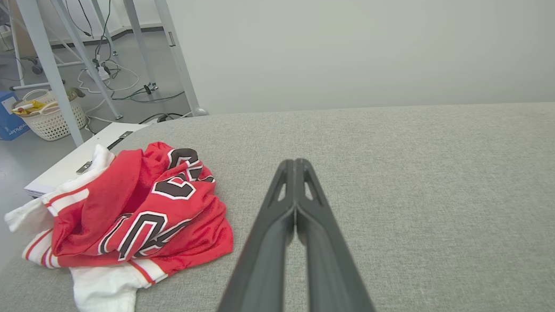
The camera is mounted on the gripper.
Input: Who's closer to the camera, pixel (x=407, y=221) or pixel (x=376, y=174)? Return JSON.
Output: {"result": "pixel (x=407, y=221)"}
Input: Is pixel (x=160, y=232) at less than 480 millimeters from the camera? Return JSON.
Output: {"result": true}
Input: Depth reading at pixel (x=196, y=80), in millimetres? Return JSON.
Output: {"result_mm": 705}
